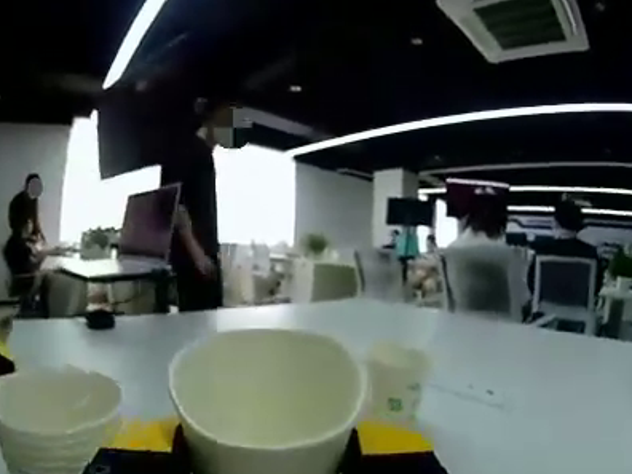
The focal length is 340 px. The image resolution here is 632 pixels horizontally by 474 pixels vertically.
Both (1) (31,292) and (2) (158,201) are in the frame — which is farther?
(1) (31,292)

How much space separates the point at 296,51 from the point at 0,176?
13.893 feet

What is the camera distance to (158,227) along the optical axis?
0.96m

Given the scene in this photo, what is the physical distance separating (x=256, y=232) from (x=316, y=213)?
123.9cm

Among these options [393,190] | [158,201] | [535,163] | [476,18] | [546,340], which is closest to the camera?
[546,340]

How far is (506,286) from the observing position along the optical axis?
1271mm

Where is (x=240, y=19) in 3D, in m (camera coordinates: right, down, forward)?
(-0.589, -1.995, 2.562)

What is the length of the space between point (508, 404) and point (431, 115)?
174.74 inches

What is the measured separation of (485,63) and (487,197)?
7.279 feet

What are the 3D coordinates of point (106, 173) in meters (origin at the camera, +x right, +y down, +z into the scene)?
(-0.801, -0.271, 1.118)

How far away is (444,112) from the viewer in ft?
13.34

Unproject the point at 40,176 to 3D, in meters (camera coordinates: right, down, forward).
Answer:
(-3.876, -1.010, 3.624)

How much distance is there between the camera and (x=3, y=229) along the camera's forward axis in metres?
3.15

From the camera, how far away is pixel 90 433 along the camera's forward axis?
0.10 metres

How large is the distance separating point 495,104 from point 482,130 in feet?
2.85

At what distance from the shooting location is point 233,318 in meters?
0.85

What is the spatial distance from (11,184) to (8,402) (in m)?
5.19

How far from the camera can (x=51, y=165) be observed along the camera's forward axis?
3764 mm

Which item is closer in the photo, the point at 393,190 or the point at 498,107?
the point at 498,107

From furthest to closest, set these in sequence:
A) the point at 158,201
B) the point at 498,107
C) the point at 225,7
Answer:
the point at 498,107
the point at 225,7
the point at 158,201

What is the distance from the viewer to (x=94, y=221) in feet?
13.73

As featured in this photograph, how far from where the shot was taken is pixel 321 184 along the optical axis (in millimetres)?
6360

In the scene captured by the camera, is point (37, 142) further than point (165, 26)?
Yes
